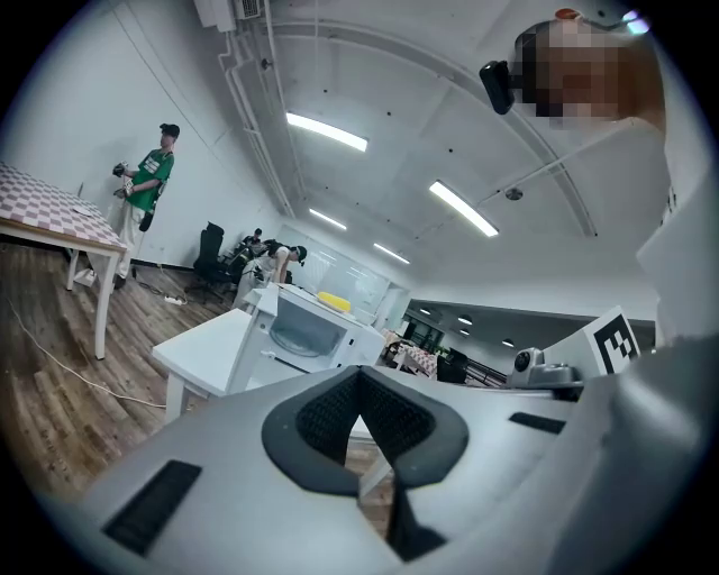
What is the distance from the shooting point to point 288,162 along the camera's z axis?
147.40 inches

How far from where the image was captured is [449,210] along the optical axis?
3233mm

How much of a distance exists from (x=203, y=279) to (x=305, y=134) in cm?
347.4

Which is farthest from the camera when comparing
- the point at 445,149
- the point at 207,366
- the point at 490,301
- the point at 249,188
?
the point at 249,188

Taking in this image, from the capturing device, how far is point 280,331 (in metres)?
0.703

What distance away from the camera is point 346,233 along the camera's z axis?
5.646 meters

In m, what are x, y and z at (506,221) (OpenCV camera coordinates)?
(2.835, -1.216, 2.534)

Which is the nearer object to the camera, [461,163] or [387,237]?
[461,163]

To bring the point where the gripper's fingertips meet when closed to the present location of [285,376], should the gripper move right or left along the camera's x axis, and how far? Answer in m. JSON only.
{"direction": "left", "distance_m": 0.241}

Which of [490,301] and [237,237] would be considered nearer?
[490,301]

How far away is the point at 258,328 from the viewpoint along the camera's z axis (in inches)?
8.56

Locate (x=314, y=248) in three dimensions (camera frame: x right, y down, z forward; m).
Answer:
(-1.491, -1.236, 5.584)

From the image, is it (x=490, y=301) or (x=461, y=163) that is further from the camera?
(x=490, y=301)

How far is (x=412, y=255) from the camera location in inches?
221.03

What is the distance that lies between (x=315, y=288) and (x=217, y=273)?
3288 millimetres

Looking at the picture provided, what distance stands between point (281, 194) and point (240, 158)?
1644 mm

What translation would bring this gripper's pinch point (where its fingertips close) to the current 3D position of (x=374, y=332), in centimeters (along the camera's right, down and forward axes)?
(5.1, 11.6, 47.5)

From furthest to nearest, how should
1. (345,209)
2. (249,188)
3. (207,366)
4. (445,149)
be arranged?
(345,209) > (249,188) > (445,149) > (207,366)

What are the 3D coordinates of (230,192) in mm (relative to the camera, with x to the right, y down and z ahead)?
(-2692, -1966, 2840)

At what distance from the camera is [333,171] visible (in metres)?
3.792

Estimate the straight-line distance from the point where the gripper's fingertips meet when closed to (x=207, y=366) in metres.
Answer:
0.470

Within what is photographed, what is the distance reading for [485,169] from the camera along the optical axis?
1906mm

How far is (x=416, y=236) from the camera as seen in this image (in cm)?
500.7

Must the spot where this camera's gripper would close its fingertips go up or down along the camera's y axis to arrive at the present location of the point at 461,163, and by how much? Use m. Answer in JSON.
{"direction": "up", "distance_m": 1.963}

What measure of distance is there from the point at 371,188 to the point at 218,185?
334.8 cm

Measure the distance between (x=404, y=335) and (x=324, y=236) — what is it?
4.040 m

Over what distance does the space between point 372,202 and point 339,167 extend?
1.307 meters
